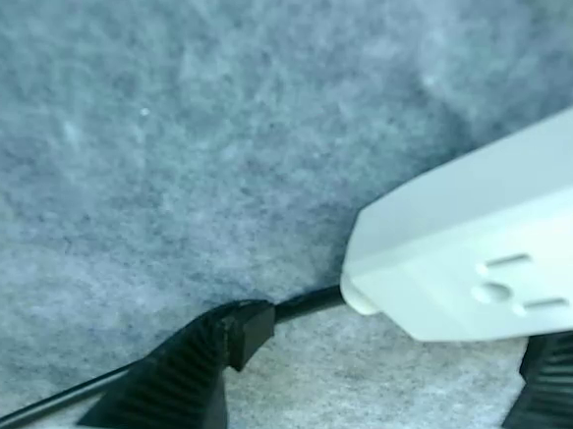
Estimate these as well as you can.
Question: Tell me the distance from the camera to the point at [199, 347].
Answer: roughly 9.2cm

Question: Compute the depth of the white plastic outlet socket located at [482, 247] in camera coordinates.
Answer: roughly 6.1cm

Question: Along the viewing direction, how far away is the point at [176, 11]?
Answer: roughly 6.7cm

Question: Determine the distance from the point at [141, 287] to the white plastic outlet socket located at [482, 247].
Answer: roughly 7.7cm

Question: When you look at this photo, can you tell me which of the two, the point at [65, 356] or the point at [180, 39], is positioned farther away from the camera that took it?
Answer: the point at [65, 356]

